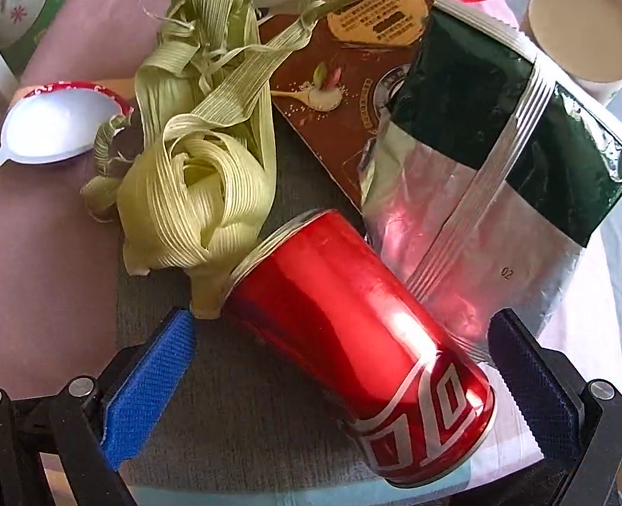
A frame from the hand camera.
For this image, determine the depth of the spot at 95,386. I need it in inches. Roughly 2.8 inches.
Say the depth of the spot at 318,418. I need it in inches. Looks like 6.5 inches.
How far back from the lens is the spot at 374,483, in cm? Approximately 16.0 centimeters.
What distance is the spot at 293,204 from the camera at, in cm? I'd estimate 19.5 centimeters.
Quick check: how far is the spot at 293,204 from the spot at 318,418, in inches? Roughly 4.4 inches.
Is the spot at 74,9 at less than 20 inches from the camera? yep
